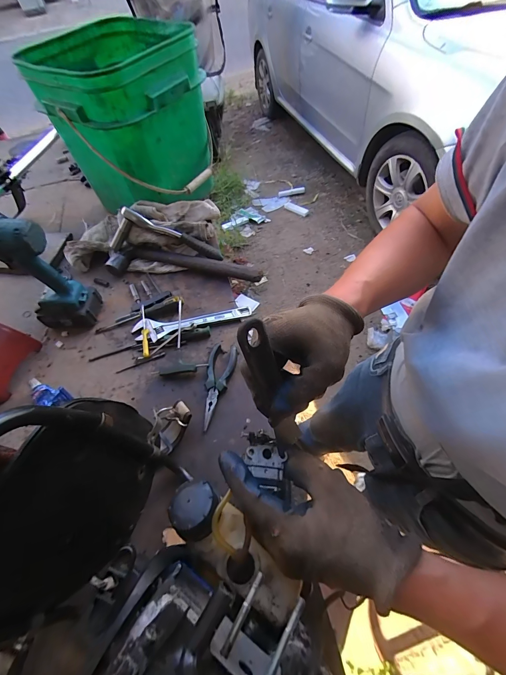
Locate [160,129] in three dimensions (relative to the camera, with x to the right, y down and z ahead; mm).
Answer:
(-202, -450, 616)

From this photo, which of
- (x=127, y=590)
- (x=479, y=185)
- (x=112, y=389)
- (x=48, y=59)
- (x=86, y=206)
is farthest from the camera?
(x=86, y=206)

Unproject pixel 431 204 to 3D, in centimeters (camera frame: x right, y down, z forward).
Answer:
(21.5, -16.2, 35.8)

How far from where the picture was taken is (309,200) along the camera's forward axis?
7.142ft

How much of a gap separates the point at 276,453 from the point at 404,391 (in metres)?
0.212

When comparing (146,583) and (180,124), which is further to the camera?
(180,124)

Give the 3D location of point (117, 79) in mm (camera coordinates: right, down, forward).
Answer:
(-243, -462, 506)

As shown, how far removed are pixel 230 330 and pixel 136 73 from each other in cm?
50.3

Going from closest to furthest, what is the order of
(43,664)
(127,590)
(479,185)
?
(127,590), (479,185), (43,664)

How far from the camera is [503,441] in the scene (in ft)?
0.736

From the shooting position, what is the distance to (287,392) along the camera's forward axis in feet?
0.814

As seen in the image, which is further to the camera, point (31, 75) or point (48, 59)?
point (48, 59)

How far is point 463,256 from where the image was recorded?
29.8 cm

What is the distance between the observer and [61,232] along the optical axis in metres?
0.788

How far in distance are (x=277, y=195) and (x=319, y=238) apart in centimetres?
59.0

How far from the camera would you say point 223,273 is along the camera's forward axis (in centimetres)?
66.3

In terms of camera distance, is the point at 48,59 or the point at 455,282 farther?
the point at 48,59

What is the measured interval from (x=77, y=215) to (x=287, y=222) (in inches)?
59.06

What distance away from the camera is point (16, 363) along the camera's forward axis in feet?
1.867

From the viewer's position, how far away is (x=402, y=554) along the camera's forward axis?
22.7cm

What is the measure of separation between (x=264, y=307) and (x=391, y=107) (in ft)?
3.887

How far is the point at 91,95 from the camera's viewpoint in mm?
521

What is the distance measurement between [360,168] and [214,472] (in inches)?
73.49
